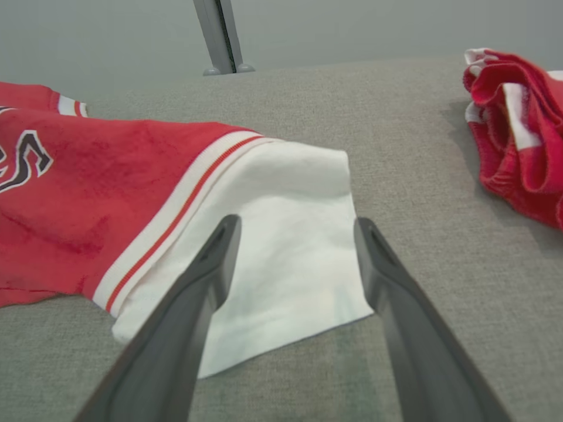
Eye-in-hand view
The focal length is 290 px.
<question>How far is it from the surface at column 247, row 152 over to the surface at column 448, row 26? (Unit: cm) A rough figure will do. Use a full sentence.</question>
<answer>The straight-line distance between the surface at column 247, row 152 and the surface at column 448, row 26 is 59cm.</answer>
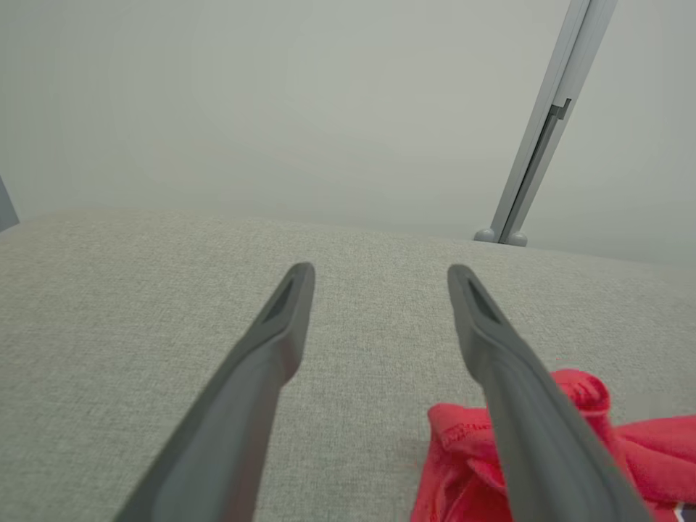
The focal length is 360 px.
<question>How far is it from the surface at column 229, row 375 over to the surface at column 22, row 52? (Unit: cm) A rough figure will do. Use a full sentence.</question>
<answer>The straight-line distance between the surface at column 229, row 375 and the surface at column 22, row 52 is 81cm.</answer>
